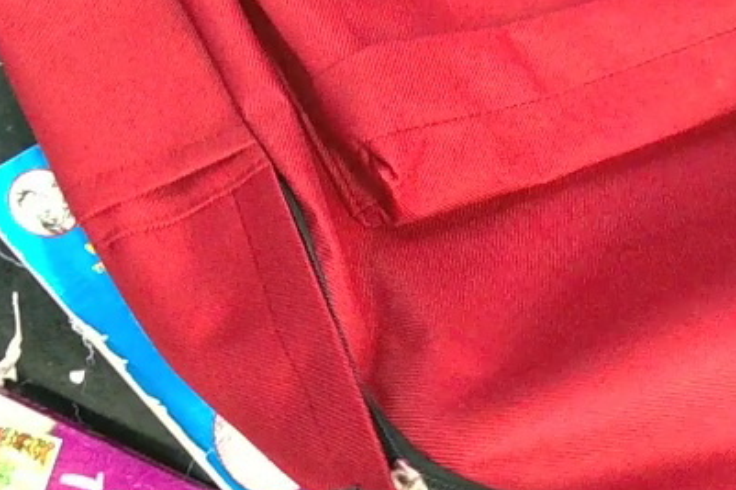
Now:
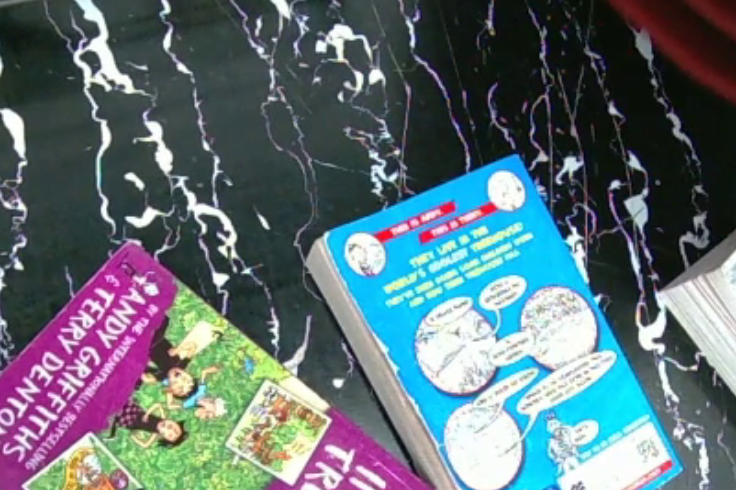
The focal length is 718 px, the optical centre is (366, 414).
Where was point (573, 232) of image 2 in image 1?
hidden
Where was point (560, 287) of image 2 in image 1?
hidden
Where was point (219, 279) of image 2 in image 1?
out of view
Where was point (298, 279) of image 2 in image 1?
out of view
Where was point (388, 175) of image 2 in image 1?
hidden
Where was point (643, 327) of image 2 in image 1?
hidden
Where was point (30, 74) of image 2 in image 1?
out of view
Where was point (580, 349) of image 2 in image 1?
hidden
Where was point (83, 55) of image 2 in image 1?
out of view
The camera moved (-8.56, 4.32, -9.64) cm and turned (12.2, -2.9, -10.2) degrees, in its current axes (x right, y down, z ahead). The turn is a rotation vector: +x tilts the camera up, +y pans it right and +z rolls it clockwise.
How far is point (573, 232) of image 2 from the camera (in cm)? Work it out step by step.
In image 1: hidden, so can't triangulate
Depth ≈ 41.6 cm
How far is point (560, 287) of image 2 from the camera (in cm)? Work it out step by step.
In image 1: hidden, so can't triangulate
Depth ≈ 38.6 cm
